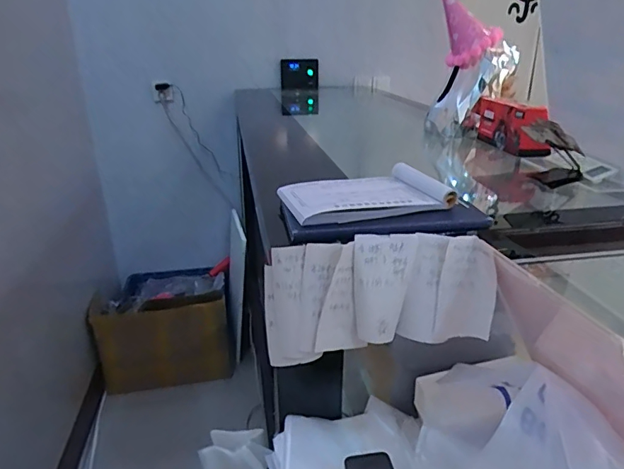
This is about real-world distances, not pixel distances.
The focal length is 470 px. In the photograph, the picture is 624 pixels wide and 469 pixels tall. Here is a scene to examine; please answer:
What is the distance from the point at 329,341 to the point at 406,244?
0.487 ft

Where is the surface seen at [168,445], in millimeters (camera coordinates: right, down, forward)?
(-535, 785, 1729)

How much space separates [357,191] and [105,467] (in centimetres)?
161.5

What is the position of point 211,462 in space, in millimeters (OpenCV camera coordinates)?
(-149, 340, 693)

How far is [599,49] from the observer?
0.680 metres

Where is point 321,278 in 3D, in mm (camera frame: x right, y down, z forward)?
(11, 50, 534)

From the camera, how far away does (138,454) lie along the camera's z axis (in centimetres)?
172.1

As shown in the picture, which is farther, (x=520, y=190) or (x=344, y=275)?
(x=520, y=190)

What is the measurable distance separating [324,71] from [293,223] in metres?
1.703

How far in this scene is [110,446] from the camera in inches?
68.28

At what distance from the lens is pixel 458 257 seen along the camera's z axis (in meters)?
0.554

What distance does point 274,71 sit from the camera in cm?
226.1

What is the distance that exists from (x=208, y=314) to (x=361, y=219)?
4.607 feet

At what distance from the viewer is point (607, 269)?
0.860m

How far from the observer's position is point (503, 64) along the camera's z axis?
1.023 metres

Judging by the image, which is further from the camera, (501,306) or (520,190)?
(520,190)

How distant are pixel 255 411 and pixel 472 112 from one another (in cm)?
130.8

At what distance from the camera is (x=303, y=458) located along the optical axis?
581mm

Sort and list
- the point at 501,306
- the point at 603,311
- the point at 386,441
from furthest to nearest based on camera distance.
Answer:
the point at 603,311 → the point at 501,306 → the point at 386,441

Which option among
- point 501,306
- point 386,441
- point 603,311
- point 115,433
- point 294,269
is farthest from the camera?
point 115,433

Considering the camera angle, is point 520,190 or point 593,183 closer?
point 593,183

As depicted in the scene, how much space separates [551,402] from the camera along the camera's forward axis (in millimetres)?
449

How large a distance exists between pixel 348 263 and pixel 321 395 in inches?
9.59
